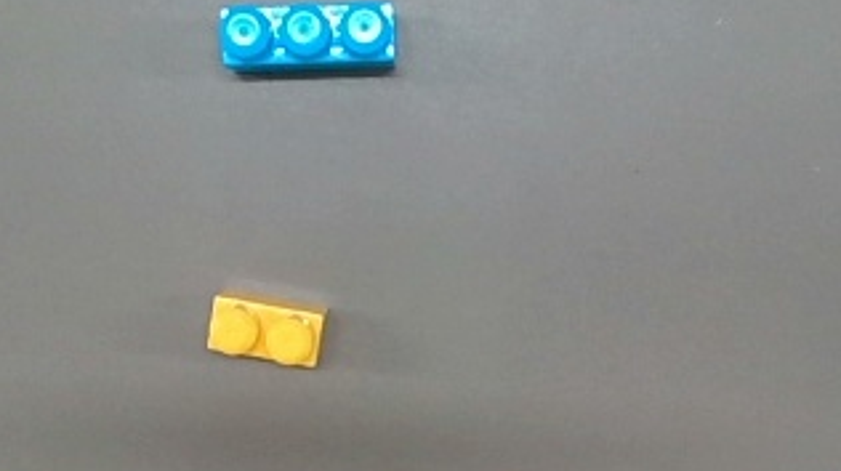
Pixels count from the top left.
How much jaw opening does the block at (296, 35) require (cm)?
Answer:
3.5 cm
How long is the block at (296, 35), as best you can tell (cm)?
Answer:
9.5 cm
